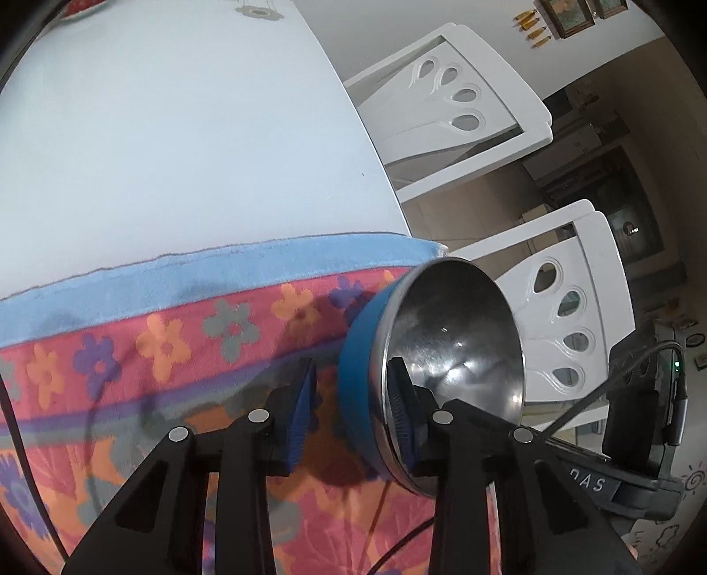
Where in the image do you see the flowered orange tablecloth, and how far from the camera (in centimeters)?
(177, 354), 10.6 cm
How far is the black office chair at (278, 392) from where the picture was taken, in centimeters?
no black office chair in this image
The spot at pixel (199, 123) is how far from the camera, in centimeters?
14.8
The spot at pixel (422, 173) — depth, in centimeters?
44.0
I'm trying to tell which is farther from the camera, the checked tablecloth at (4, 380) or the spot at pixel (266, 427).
not visible
